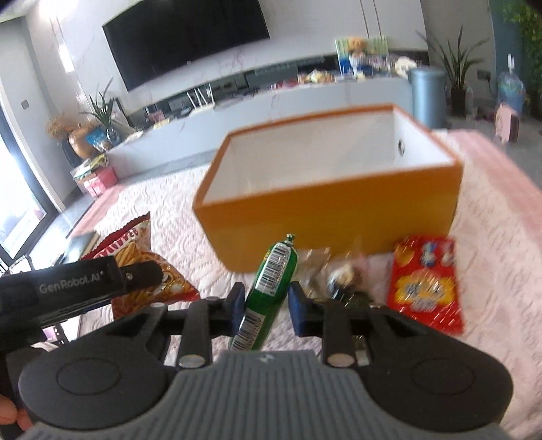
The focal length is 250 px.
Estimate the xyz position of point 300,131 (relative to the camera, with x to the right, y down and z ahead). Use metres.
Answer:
(0.055, -0.161, 0.400)

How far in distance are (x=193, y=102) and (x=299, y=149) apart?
1.709 metres

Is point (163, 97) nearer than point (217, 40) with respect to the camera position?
No

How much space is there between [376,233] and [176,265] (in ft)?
0.950

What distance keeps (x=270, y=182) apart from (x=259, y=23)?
150.5 centimetres

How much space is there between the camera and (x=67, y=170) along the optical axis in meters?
2.086

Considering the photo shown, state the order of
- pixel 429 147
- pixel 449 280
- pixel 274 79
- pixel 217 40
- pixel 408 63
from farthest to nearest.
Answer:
1. pixel 274 79
2. pixel 217 40
3. pixel 408 63
4. pixel 429 147
5. pixel 449 280

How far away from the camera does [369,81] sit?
1.348 m

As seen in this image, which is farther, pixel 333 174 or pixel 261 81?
pixel 261 81

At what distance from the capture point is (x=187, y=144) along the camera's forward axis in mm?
1792

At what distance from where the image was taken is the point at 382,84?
1338 millimetres

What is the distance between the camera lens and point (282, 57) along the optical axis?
1530 millimetres

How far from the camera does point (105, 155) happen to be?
183.1 cm

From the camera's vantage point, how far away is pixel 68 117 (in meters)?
1.786

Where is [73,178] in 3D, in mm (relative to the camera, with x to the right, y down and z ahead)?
(-1789, -461, 1798)

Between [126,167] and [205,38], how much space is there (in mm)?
1266

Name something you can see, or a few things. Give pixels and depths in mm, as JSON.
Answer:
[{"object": "flat red snack packet", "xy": [425, 288], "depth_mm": 214}]

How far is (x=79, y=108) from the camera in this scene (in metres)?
1.745
